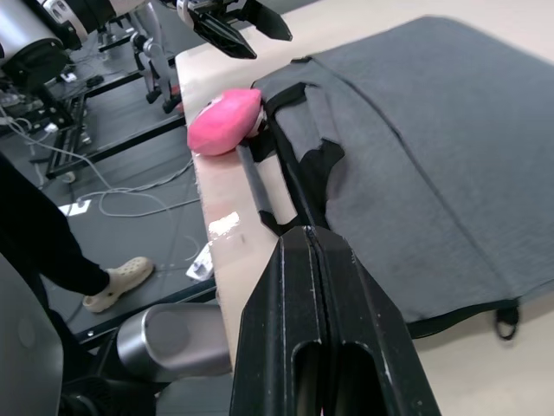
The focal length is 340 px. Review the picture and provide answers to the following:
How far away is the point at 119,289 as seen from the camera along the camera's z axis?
112.9 cm

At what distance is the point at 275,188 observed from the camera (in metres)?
0.33

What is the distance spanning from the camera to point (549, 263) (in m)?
0.19

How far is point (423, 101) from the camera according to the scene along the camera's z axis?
30.4cm

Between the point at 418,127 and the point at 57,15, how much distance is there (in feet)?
1.20

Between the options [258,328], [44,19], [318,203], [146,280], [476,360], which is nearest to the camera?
[258,328]

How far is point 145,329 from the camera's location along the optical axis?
39.8 cm

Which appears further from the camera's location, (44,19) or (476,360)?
(44,19)

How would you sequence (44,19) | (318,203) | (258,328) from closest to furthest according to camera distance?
(258,328), (318,203), (44,19)

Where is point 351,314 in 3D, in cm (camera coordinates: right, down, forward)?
(1.3, 2.0, 6.1)

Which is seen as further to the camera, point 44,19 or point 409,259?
point 44,19

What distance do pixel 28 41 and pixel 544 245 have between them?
445 millimetres

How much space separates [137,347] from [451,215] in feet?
1.18

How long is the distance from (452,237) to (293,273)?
0.574 ft

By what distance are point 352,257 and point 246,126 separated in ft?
1.04

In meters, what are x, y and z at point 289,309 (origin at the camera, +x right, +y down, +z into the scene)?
(0.002, 0.019, 0.061)

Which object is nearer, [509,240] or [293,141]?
[509,240]

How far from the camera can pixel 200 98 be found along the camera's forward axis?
0.51m

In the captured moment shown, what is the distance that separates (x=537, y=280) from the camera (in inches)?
7.17

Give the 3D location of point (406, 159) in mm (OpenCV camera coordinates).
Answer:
(99, -35, 258)

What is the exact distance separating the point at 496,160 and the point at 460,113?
62mm

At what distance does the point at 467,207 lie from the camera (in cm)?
21.9

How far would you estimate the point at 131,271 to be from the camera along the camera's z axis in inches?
45.50
